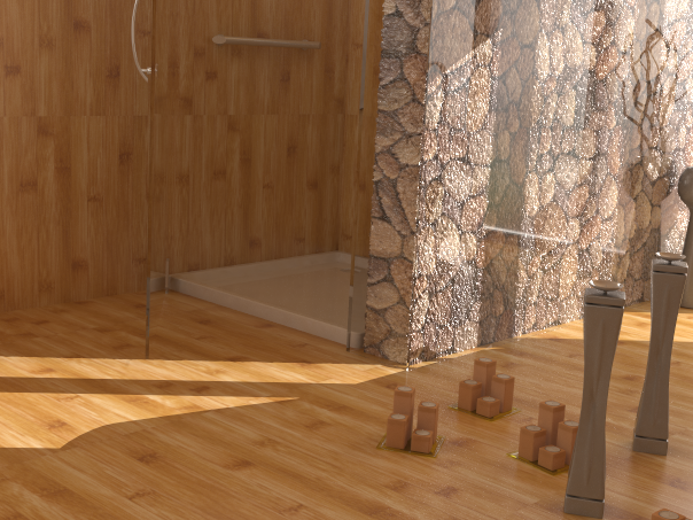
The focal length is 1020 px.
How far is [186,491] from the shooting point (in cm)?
210

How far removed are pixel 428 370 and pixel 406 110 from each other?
2.51 feet

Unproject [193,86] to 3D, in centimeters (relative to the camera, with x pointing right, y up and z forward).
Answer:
(-58, 65, 381)

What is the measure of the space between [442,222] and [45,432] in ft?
4.21

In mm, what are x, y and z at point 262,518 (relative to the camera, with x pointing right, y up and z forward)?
(-166, -506, 2004)

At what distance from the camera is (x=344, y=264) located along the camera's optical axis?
4.42 m

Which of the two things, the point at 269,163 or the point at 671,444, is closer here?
the point at 671,444

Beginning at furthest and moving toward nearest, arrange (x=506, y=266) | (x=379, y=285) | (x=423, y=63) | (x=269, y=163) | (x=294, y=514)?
(x=269, y=163), (x=506, y=266), (x=379, y=285), (x=423, y=63), (x=294, y=514)

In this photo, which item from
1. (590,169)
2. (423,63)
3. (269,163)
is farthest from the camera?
(269,163)

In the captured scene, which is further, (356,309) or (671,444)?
(356,309)

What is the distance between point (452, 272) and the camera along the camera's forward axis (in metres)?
3.09

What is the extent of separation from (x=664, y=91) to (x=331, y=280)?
4.81ft

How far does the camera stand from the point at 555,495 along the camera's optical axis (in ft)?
7.23

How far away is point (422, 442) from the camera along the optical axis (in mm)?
2382

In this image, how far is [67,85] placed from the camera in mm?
3415

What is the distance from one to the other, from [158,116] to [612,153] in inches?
65.0

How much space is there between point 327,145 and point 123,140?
1057mm

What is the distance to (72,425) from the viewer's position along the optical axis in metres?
2.42

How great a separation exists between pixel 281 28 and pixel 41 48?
109 cm

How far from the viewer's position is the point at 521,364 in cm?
314

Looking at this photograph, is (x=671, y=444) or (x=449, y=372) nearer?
(x=671, y=444)

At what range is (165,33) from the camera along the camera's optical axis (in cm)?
317

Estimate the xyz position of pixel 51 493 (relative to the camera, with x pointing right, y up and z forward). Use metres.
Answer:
(-0.60, -0.47, 2.05)
